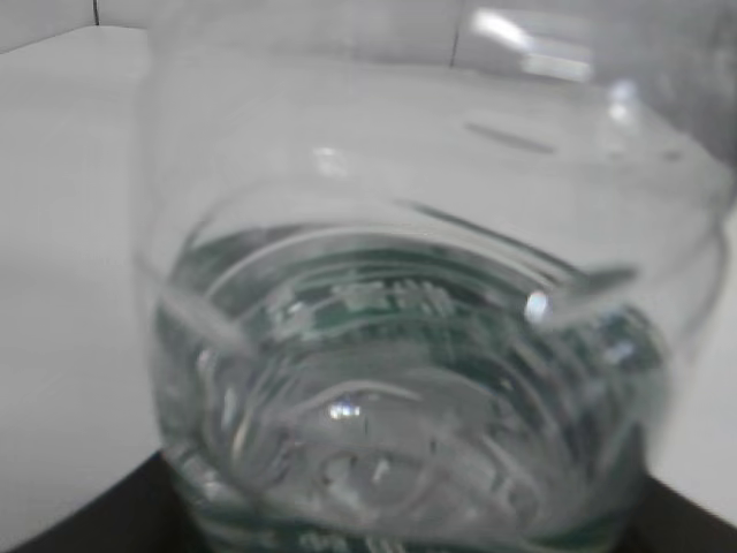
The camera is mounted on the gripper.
Euclidean the point at (598, 169)–the bottle near (404, 380) (m):
0.280
Euclidean the point at (15, 136)–the point at (374, 400) (m):
0.269
Euclidean the point at (700, 357)–the point at (502, 188) (m):
0.158
Euclidean the point at (40, 375)–the point at (100, 265) (m):
0.062
